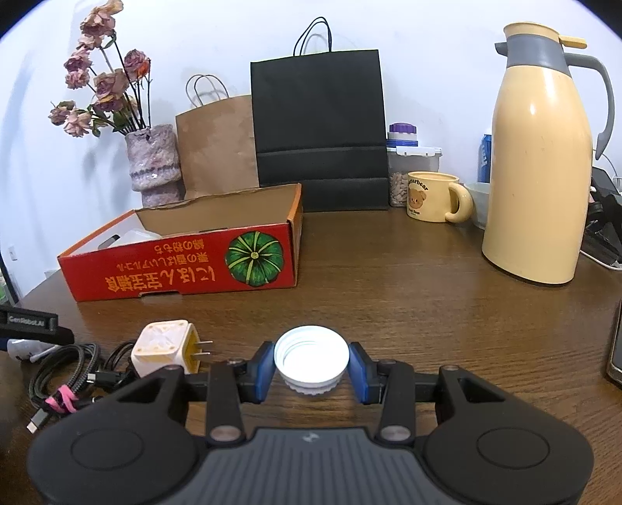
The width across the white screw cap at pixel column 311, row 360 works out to 35 mm.
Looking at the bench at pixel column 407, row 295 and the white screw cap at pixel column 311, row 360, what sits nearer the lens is the white screw cap.
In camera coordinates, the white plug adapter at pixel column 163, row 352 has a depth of 172 mm.
